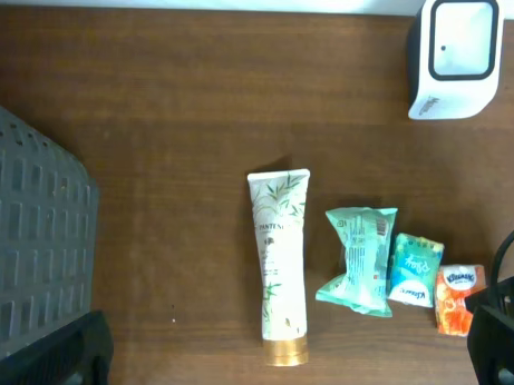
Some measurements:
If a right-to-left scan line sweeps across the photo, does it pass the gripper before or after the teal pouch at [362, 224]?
after
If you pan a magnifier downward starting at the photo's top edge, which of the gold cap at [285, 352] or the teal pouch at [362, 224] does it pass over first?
the teal pouch
